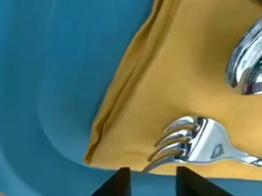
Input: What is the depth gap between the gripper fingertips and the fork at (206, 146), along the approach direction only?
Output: ~1.6 cm
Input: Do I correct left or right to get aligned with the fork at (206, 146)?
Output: right
